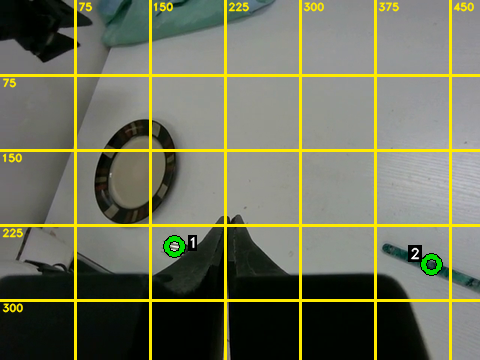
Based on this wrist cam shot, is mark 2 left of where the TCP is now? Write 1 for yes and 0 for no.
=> 0
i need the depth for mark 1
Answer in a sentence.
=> Mark 1 lies at roughly 21.4 inches from the camera.
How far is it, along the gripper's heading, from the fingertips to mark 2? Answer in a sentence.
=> The gripper's remaining advance to be level with mark 2 is 2.9 inches.
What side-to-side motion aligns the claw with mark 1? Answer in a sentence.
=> With respect to the gripper tips, the lateral displacement of mark 1 is 4.6 inches left.
